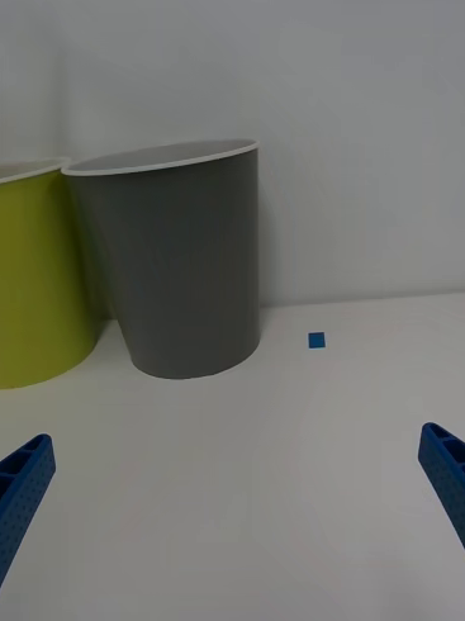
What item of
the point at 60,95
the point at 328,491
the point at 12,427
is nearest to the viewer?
the point at 328,491

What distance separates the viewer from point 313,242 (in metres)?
0.644

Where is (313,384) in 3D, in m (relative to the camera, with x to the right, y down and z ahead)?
(0.081, 0.074, 0.500)

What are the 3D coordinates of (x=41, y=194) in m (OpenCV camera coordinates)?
(-0.205, -0.125, 0.532)

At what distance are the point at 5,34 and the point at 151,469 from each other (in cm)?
54.9

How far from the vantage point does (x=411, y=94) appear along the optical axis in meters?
0.542

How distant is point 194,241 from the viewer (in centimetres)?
47.9

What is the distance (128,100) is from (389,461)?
0.505m

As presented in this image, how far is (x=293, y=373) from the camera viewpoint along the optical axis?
527 millimetres

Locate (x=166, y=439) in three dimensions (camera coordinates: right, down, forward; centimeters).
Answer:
(-6.1, 12.0, 46.7)

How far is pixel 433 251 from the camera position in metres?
0.616

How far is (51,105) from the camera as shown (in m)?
0.631

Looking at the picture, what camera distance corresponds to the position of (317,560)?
322 millimetres

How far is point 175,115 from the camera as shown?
0.609 m

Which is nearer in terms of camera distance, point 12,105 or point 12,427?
point 12,427

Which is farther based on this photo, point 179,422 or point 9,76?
point 9,76

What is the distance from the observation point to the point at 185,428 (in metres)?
0.473

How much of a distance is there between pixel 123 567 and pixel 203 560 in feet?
0.190

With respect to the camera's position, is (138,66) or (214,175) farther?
(138,66)

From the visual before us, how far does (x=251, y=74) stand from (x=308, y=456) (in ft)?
1.399

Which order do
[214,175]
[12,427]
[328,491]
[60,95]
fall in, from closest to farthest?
1. [328,491]
2. [214,175]
3. [12,427]
4. [60,95]

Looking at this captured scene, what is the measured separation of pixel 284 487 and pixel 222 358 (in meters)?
0.193

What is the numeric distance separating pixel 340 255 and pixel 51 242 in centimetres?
35.4
